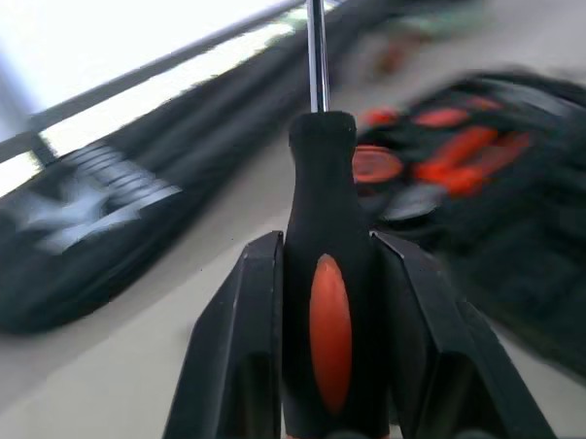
1. Can you see whether the surface at column 529, row 189 or the surface at column 417, row 317 is farther from the camera?
The surface at column 529, row 189 is the farther one.
2. How far is the surface at column 179, row 172 from me, looking through this camera?
Its depth is about 37.9 centimetres.
3. Depth reading at the surface at column 10, row 77?
63.2 centimetres.
4. How far is the surface at column 228, row 132 from me, looking through this camera?
It's 41.0 centimetres away.
